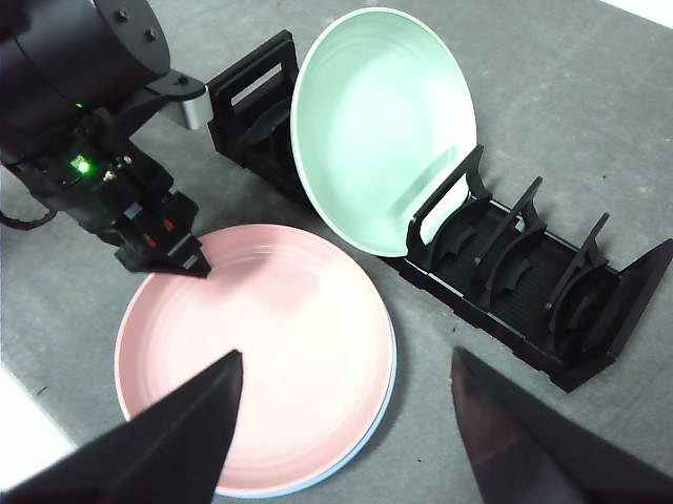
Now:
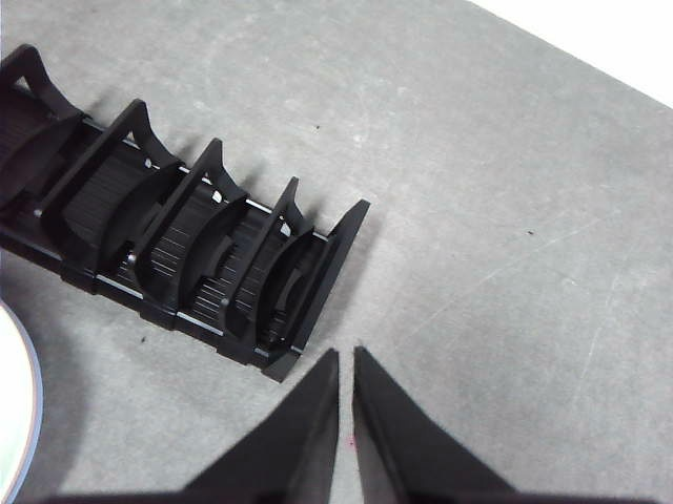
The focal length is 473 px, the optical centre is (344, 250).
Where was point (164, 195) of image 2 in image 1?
[475, 221]
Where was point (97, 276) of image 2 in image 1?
[429, 274]
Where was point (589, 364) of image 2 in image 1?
out of view
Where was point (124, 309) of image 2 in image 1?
[441, 304]
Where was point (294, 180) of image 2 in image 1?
[606, 215]
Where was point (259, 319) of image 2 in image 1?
[556, 333]
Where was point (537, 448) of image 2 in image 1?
out of view
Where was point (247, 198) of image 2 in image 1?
[545, 230]
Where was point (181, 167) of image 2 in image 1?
[491, 200]
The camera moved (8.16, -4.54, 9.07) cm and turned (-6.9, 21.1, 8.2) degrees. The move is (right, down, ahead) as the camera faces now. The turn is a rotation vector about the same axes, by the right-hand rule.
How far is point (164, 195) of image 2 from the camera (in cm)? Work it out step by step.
Same point in image 1: (475, 221)
Lens distortion: small
Corrected for the turn = (475, 221) rotated by (6.9, -21.1, -8.2) degrees = (289, 159)
Parallax in x = 289 − 164 = 125 px
Pixels from centre = 289 − 344 = -55 px
Depth = (focal length × move right − pixels from centre × move ahead) ÷ parallax = (473 × 8.16 − (-55) × 9.07) ÷ 125 = (3859.68 − (-498.85)) ÷ 125 = 4358.53 ÷ 125 = 34.9 cm
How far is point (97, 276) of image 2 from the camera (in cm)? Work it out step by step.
Same point in image 1: (429, 274)
Lens distortion: small
Corrected for the turn = (429, 274) rotated by (6.9, -21.1, -8.2) degrees = (252, 217)
Parallax in x = 252 − 97 = 155 px
Pixels from centre = 252 − 344 = -92 px
Depth = (focal length × move right − pixels from centre × move ahead) ÷ parallax = (473 × 8.16 − (-92) × 9.07) ÷ 155 = (3859.68 − (-834.44)) ÷ 155 = 4694.12 ÷ 155 = 30.3 cm
